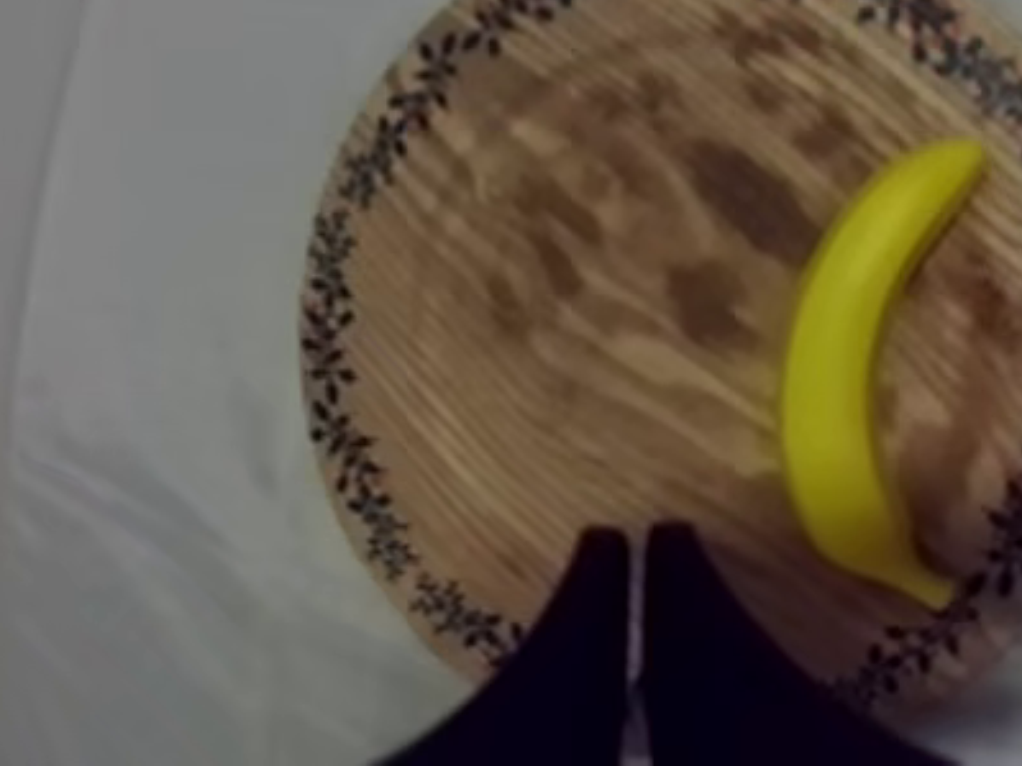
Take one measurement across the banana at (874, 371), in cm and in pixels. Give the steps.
Physical size ≈ 13.2 cm
Edges: (860, 575), (890, 166)
Size in pixels = sqrt((890 - 860)^2 + (575 - 166)^2) = 410 px
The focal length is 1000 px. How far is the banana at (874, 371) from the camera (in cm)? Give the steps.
Distance = focal length * physical size / size in pixels = 1000 * 13.2 / 410 = 32.2 cm
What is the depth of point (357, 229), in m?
0.40
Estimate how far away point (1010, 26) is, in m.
0.31
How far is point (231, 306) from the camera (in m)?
0.43
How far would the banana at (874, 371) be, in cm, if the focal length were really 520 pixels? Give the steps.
Distance = focal length * physical size / size in pixels = 520 * 13.2 / 410 = 16.7 cm
